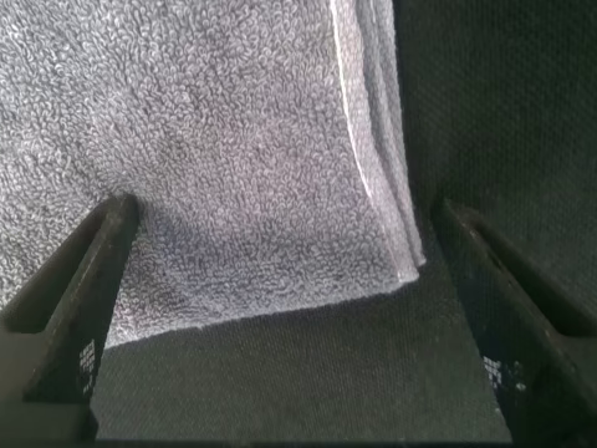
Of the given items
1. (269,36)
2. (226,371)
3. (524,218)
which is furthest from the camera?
(226,371)

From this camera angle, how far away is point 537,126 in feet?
0.401

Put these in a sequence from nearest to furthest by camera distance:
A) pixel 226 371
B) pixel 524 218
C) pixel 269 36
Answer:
1. pixel 269 36
2. pixel 524 218
3. pixel 226 371

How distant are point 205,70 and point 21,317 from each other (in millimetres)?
75

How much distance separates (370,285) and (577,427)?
6.9cm

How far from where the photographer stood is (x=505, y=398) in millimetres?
96

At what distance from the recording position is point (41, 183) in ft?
0.378

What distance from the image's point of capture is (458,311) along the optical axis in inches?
5.78

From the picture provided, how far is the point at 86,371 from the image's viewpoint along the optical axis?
8.4 centimetres

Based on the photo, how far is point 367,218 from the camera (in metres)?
0.125

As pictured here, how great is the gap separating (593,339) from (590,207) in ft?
0.217

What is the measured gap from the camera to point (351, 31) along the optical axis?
105 millimetres

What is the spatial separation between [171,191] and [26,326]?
5.5 centimetres

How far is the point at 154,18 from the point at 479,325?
114 millimetres

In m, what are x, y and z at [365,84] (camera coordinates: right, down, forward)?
(0.017, -0.037, 0.110)

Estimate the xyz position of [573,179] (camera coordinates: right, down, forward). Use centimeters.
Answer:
(8.2, -1.3, 12.9)

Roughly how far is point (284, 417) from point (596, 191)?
135 mm

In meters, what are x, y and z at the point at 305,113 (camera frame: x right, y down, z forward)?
(0.002, -0.030, 0.113)

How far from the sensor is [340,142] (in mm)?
116

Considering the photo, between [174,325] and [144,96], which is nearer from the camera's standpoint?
[144,96]

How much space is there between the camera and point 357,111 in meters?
0.113

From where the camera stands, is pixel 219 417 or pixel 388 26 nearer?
pixel 388 26
